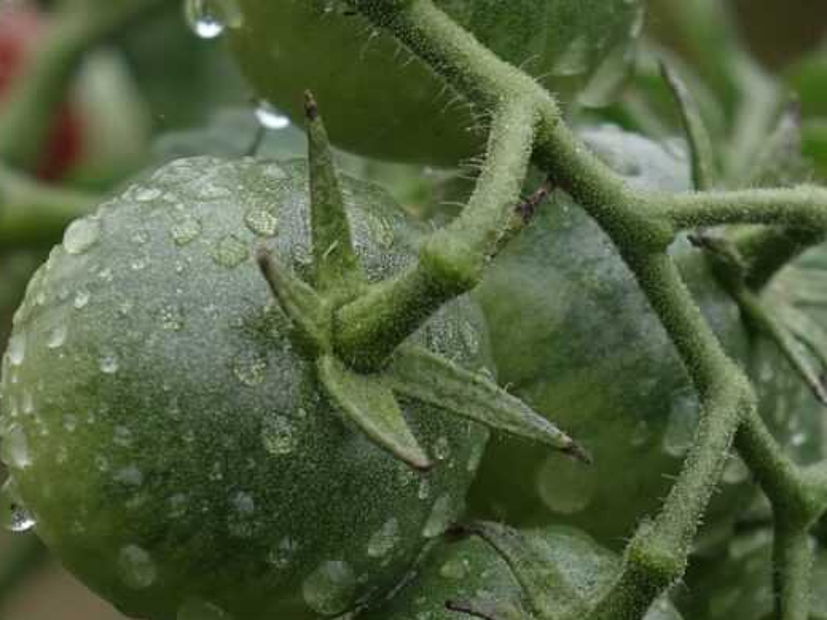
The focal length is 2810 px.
Question: Compute the depth of pixel (276, 536) in camera coordinates. Give it in m.
Answer: ~0.329 m

Question: For this image, determine the depth of the fuzzy green stem at (445, 251). Give it in m.
Answer: ~0.319 m

Question: the depth at pixel (689, 207) in m?
Answer: ~0.346 m

Question: What's the range from the camera to the green sepal at (329, 219) in m?
Answer: ~0.326 m

Question: How far apart, point to point, are the fuzzy green stem at (445, 251) and the green tomato at (212, 412) in m?
Answer: ~0.033 m

Question: how far away is the green tomato at (212, 412) from the camera in this shot
Give it in m.
Answer: ~0.324 m

Question: please estimate depth for the tomato calyx at (407, 357)
Give it in m.
Answer: ~0.329 m

